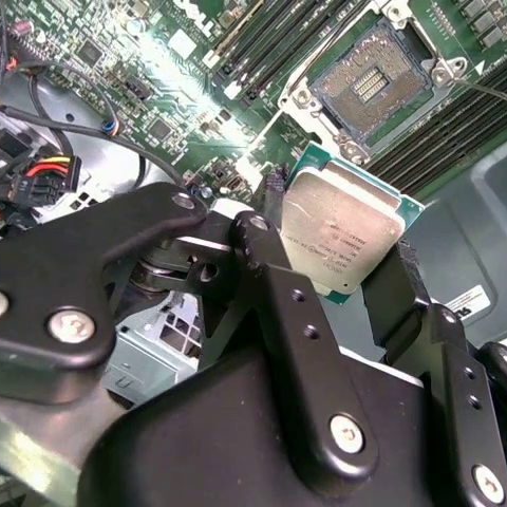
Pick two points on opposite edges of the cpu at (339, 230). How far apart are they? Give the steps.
Actual span ≈ 4.3 cm
Endpoints: (283, 197), (384, 256)
Span in the image = √((384 − 283)² + (256 − 197)²) = 117 px
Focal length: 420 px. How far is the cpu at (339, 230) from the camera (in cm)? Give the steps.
Depth = focal length × actual span ÷ span in the image = 420 × 4.3 ÷ 117 = 15.4 cm
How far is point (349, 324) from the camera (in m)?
0.277
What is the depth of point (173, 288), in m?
0.106
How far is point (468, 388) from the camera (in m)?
0.091
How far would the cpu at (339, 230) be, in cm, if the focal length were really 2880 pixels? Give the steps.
Depth = focal length × actual span ÷ span in the image = 2880 × 4.3 ÷ 117 = 105.8 cm
